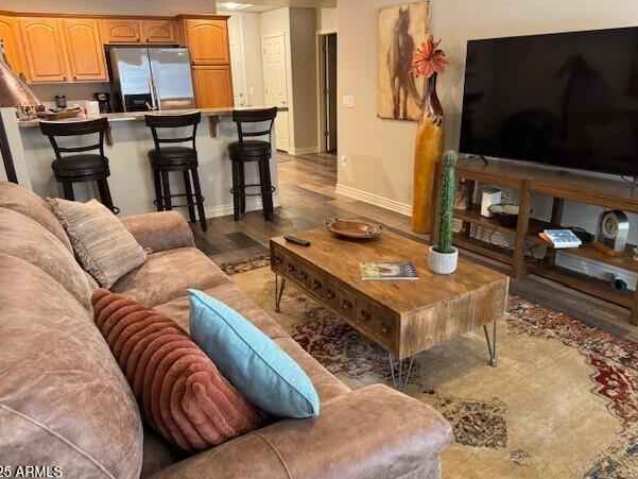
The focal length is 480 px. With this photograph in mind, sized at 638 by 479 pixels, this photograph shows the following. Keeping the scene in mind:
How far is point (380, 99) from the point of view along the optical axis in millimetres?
4891

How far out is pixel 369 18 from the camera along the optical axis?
16.0ft

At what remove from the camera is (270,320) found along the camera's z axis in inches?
74.1

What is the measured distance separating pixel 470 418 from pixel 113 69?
21.6ft

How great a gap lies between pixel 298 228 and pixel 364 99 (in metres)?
1.74

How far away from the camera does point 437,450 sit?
1.10 meters

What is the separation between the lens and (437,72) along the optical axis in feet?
12.7

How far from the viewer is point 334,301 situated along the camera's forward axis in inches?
89.5

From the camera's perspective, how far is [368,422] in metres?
1.06

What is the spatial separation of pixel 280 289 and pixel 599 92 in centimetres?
227

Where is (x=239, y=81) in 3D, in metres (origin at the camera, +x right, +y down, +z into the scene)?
(-1.52, -3.02, 9.06)

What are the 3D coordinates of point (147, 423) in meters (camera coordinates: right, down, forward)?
(-0.39, 0.42, 1.07)

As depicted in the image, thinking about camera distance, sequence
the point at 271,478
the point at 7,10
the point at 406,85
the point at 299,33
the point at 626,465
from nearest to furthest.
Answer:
the point at 271,478 → the point at 626,465 → the point at 406,85 → the point at 7,10 → the point at 299,33

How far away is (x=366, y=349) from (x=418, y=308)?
657 mm

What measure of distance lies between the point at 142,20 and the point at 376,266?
609 centimetres

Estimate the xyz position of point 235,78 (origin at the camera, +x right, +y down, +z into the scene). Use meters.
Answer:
(-1.60, -3.07, 9.04)

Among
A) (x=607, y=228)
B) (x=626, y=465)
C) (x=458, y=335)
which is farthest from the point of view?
(x=607, y=228)

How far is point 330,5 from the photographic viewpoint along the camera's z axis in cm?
755

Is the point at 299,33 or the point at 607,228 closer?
the point at 607,228

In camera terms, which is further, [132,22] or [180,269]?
[132,22]

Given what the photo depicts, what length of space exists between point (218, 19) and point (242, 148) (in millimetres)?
3615

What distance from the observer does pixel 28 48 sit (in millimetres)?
6094

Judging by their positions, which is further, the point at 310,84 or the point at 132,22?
the point at 310,84
